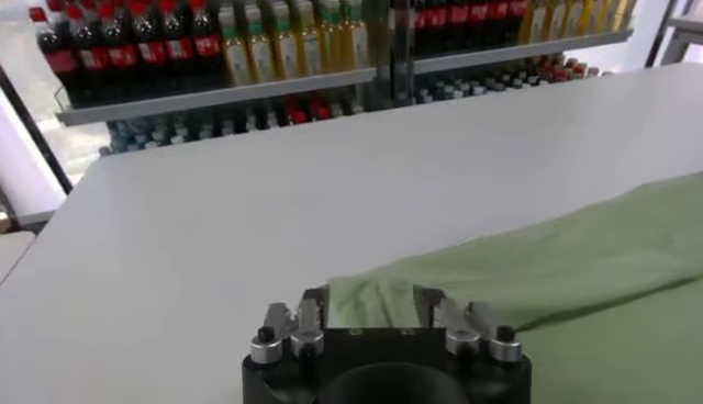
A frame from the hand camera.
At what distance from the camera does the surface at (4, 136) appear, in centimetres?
I'd say 148.0cm.
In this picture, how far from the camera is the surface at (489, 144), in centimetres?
It's about 51.5cm away.
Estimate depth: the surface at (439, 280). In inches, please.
It's about 11.6in away.
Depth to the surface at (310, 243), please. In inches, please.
Roughly 14.3in.
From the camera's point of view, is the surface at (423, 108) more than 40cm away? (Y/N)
Y
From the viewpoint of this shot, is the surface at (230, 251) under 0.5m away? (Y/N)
Y
